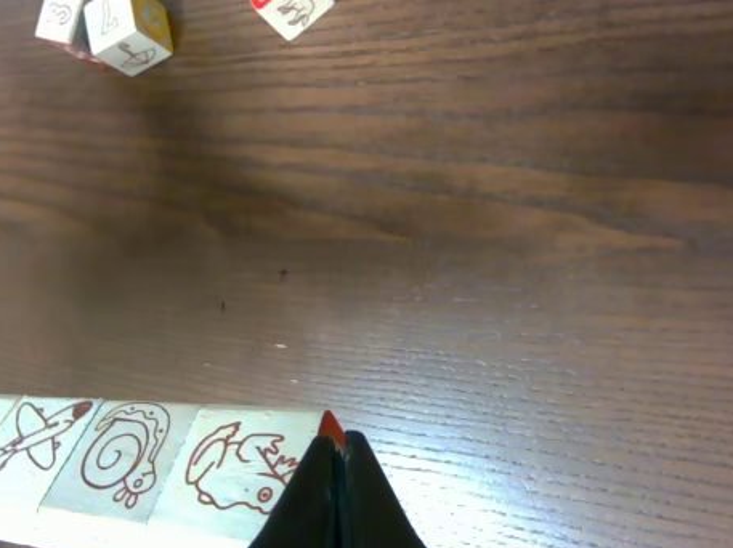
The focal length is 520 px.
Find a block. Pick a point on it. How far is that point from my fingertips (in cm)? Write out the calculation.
Where the fingertips would meet: at (322, 477), depth ≈ 9.5 cm
Block: at (127, 23), depth ≈ 25.4 cm
Ahead = object depth - fingertip depth = 25.4 - 9.5 = 15.9 cm
Right of the fingertips ≈ -9.6 cm
Down from the fingertips ≈ -16.4 cm
Total distance = sqrt(ahead^2 + right^2 + down^2) = sqrt(15.9^2 + (-9.6)^2 + (-16.4)^2) = 24.8 cm
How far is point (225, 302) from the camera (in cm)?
26.1
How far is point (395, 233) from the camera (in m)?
0.226
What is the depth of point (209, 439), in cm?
10.6
